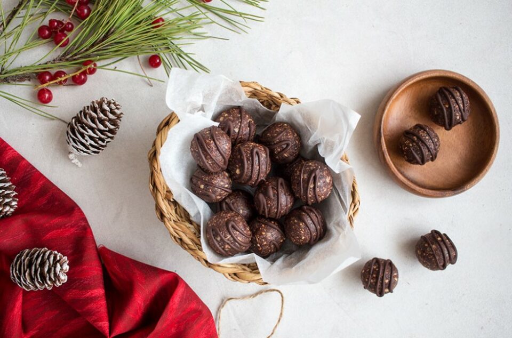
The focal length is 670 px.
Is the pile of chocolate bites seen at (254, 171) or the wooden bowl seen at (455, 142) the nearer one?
the pile of chocolate bites
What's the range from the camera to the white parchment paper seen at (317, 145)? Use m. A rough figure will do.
0.51 m
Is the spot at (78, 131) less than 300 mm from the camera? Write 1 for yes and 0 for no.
0
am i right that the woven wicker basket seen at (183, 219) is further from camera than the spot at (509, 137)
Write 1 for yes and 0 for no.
0
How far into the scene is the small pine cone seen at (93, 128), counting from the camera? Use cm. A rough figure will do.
51 cm
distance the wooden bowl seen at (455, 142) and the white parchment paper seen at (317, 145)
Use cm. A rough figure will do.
13 cm
